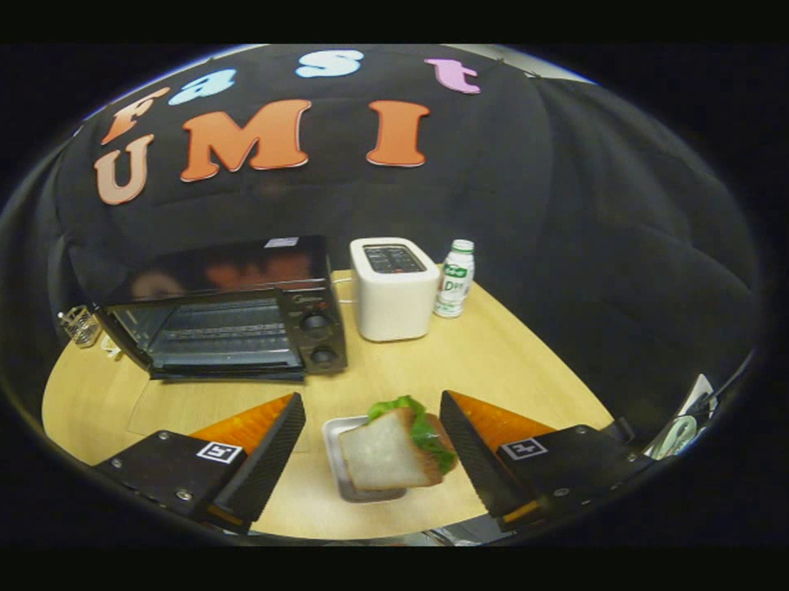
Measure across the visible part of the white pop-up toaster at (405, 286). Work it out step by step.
Physical size ≈ 12.7 cm
Edge pixels: (355, 292), (439, 283)
Size in the image = √((439 − 355)² + (292 − 283)²) = 84 px
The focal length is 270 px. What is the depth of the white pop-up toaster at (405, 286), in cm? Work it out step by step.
Depth = focal length × physical size ÷ size in the image = 270 × 12.7 ÷ 84 = 40.8 cm
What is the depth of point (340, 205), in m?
0.674
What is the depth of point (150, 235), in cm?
59.5
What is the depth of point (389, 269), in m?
0.403
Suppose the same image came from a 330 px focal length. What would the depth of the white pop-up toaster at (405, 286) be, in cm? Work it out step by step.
Depth = focal length × physical size ÷ size in the image = 330 × 12.7 ÷ 84 = 49.9 cm
